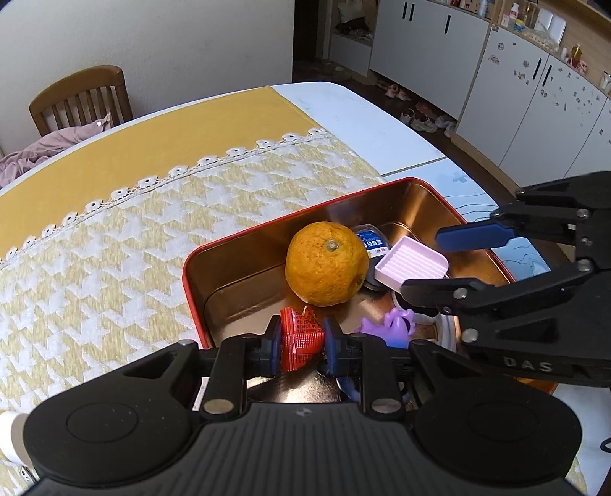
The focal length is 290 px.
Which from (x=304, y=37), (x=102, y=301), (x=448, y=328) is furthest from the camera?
(x=304, y=37)

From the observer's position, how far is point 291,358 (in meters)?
0.134

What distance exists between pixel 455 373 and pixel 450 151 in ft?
6.629

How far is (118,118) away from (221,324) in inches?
34.23

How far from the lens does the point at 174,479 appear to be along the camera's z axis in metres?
0.036

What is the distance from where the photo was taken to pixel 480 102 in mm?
1395

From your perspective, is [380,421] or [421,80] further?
[421,80]

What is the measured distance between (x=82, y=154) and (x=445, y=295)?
1.540ft

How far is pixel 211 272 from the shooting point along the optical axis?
171mm

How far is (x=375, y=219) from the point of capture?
0.731 feet

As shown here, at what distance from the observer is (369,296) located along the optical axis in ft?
0.678

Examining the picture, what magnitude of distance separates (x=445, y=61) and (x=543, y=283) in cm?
210.1

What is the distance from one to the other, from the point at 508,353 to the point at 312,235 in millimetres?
122

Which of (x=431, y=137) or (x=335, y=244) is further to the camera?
(x=431, y=137)

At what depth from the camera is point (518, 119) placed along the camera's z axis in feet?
3.986

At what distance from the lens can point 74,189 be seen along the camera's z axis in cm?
26.9

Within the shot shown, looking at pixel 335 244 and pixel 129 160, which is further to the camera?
pixel 129 160

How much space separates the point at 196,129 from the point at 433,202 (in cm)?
30.4

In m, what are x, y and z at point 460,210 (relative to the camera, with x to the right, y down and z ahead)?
(0.174, -0.049, 0.282)

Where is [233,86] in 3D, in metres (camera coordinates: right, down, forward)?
(-0.290, -0.696, 1.017)

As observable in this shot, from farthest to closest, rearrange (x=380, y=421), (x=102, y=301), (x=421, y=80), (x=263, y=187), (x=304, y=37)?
(x=304, y=37), (x=421, y=80), (x=263, y=187), (x=102, y=301), (x=380, y=421)

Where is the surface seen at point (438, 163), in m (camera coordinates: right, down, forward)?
(0.176, -0.119, 0.332)

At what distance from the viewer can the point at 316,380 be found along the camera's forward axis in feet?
0.564
